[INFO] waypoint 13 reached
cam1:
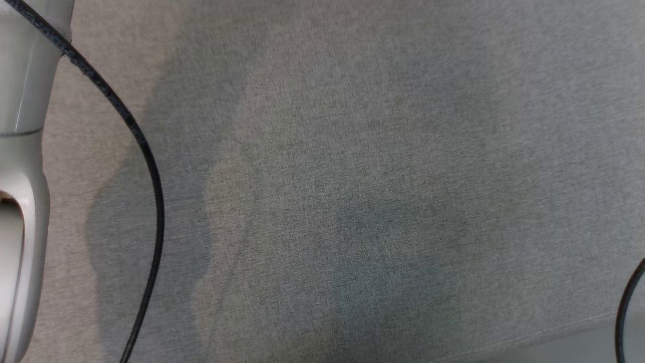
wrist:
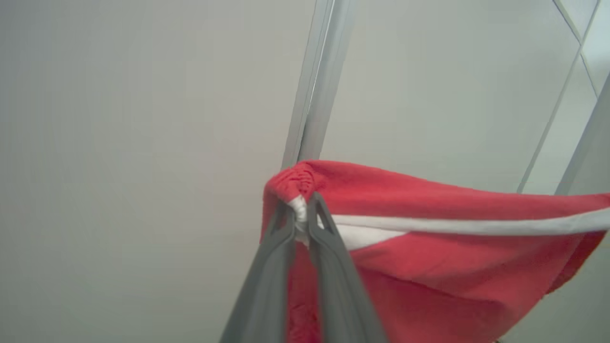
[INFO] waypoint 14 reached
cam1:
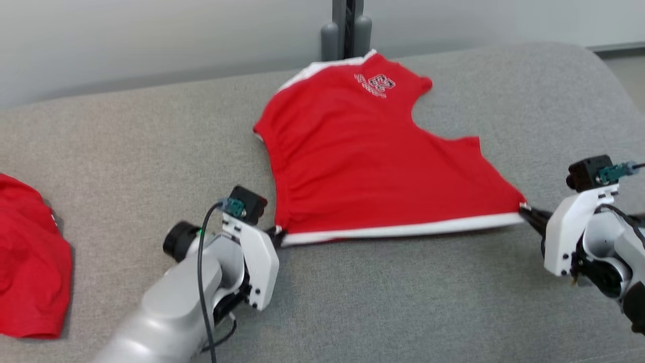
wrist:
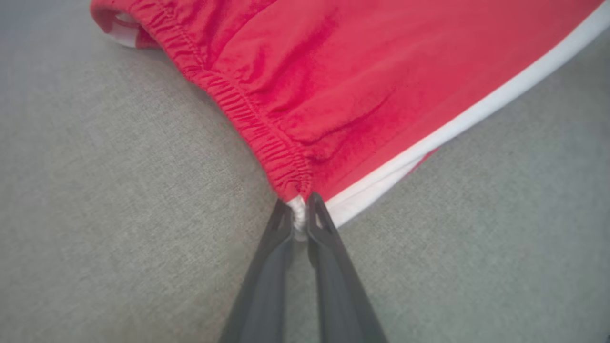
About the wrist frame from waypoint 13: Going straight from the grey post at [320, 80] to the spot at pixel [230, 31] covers 15 cm.
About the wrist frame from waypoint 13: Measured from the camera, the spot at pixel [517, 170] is 77 cm away.
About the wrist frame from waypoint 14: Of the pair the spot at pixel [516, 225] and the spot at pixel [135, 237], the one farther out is the spot at pixel [516, 225].
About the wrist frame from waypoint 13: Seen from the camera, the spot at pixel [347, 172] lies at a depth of 13 cm.
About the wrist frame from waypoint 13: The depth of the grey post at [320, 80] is 39 cm.
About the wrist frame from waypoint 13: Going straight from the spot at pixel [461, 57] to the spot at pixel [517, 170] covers 49 cm.
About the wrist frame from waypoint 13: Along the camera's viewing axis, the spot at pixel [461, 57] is 54 cm out.
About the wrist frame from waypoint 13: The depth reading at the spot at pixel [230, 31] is 29 cm.
